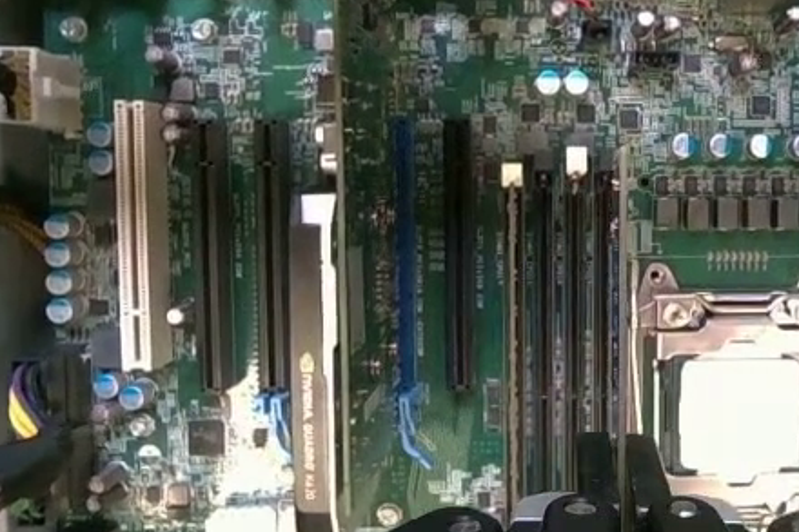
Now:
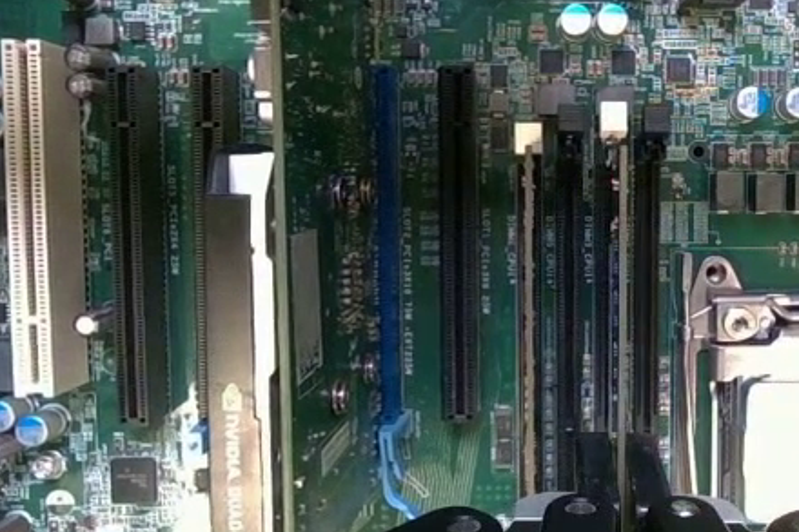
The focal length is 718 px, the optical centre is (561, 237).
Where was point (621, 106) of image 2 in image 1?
[583, 150]
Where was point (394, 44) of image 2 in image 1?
[409, 99]
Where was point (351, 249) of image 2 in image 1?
[381, 259]
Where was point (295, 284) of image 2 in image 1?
[350, 286]
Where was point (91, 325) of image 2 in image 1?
[179, 317]
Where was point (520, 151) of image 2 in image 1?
[506, 185]
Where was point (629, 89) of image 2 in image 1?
[590, 134]
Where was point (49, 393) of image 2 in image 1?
[148, 368]
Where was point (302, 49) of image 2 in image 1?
[353, 122]
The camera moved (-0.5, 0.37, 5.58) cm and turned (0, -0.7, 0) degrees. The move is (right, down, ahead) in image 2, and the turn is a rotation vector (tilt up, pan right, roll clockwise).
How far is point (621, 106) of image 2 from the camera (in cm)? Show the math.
Match in image 1: (583, 150)
Lens distortion: small
Without the rotation = (583, 150) rotated by (0, 0.7, 0) degrees = (592, 150)
Shift in y = 150 - 106 = 44 px
Pixels from centre = 150 - 237 = -87 px
Depth = (focal length · move down - pixels from centre · move ahead) / shift = (718 · 0.37 - (-87) · 5.58) / 44 = (265.66 - (-485.46)) / 44 = 751.12 / 44 = 17.1 cm
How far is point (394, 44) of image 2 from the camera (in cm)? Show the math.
Match in image 1: (409, 99)
Lens distortion: small
Without the rotation = (409, 99) rotated by (0, 0.7, 0) degrees = (418, 99)
Shift in y = 99 - 44 = 55 px
Pixels from centre = 99 - 237 = -138 px
Depth = (focal length · move down - pixels from centre · move ahead) / shift = (718 · 0.37 - (-138) · 5.58) / 55 = (265.66 - (-770.04)) / 55 = 1035.7 / 55 = 18.8 cm
